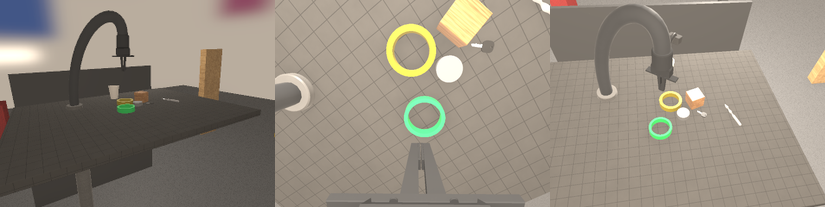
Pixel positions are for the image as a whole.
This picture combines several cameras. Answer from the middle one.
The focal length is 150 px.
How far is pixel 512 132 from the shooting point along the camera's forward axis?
0.373 meters

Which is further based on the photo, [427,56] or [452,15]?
[427,56]

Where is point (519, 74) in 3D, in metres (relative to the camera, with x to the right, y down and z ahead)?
(0.234, -0.063, 0.335)

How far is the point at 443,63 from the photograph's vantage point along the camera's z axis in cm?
31.5

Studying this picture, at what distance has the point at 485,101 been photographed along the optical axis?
1.164 ft

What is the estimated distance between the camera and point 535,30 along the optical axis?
310 millimetres

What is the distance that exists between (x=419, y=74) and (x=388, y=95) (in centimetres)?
9.4

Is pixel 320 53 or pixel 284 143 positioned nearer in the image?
pixel 320 53

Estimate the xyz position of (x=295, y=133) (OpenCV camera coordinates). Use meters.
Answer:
(-0.308, 0.080, 0.402)

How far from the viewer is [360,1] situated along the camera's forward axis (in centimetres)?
31.0

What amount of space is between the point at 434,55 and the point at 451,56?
35 millimetres

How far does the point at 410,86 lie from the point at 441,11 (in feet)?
0.539

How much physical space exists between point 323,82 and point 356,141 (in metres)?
0.168

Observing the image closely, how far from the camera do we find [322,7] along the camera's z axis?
316 mm

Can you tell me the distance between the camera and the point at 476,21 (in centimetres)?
25.6

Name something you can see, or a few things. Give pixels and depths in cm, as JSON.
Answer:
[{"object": "cylinder", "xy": [449, 68], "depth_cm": 31.8}, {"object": "key", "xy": [485, 46], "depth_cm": 31.9}, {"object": "cube", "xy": [463, 21], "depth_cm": 25.6}]

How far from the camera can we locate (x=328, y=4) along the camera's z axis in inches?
12.38

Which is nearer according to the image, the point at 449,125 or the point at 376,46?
the point at 376,46
